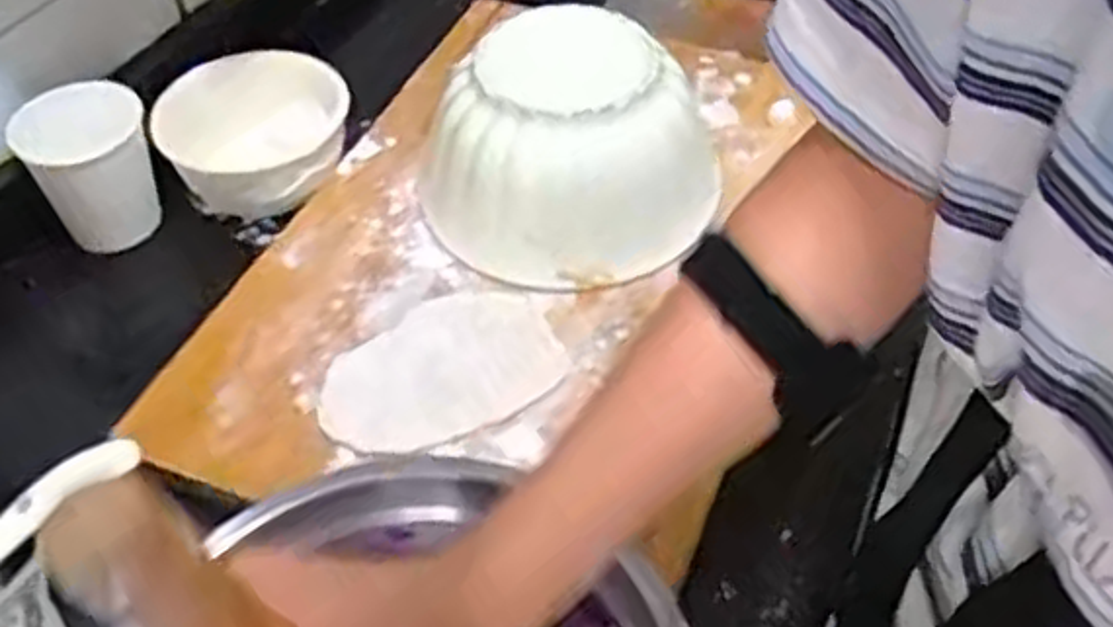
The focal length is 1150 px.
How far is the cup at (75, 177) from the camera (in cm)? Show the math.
Endpoints: (90, 80), (90, 254)
Real span ≈ 10.6 cm
Span in pixels = 254 - 80 = 174 px
Distance = focal length * real span / span in pixels = 1150 * 10.6 / 174 = 70.1 cm
